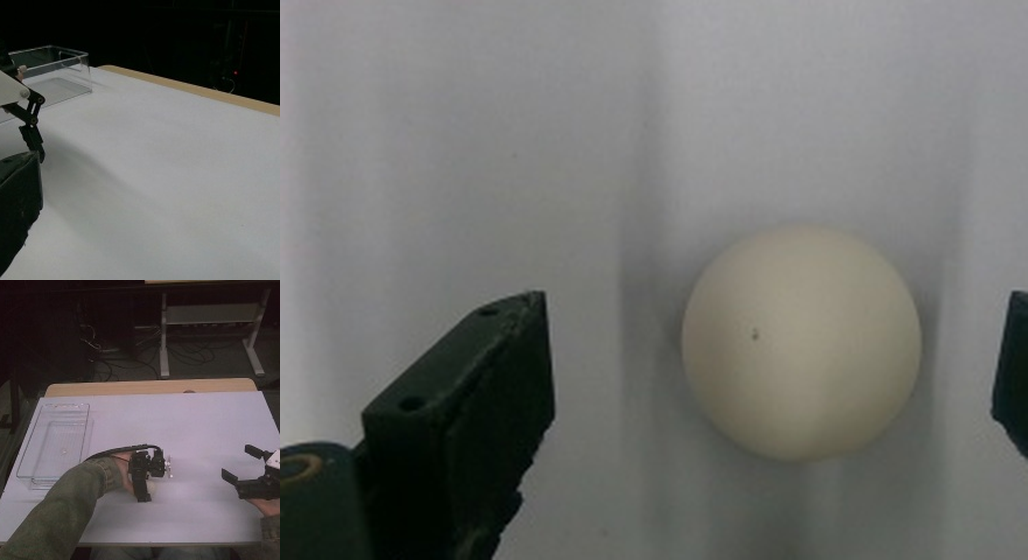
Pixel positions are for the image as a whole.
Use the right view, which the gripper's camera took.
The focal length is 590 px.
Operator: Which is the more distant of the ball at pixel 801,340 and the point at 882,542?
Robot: Checking the ball at pixel 801,340 against the point at 882,542, the farther from the camera turns out to be the point at 882,542.
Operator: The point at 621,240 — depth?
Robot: The scene depth at the point at 621,240 is 12.6 cm.
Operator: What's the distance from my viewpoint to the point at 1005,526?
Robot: In camera coordinates, the point at 1005,526 has a depth of 12.3 cm.
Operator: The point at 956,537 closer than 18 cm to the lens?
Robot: Yep
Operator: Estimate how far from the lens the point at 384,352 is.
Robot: The distance between the lens and the point at 384,352 is 14.2 cm.
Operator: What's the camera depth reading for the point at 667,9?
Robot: The estimated depth of the point at 667,9 from the camera is 11.8 cm.
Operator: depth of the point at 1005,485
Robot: The range from the camera to the point at 1005,485 is 12.1 cm.
